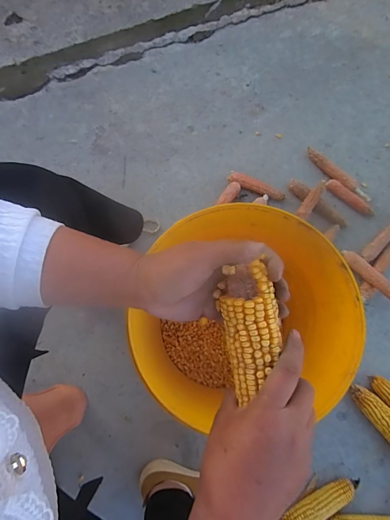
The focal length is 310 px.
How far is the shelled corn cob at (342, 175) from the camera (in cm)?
80.1
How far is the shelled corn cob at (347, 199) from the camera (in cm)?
78.6
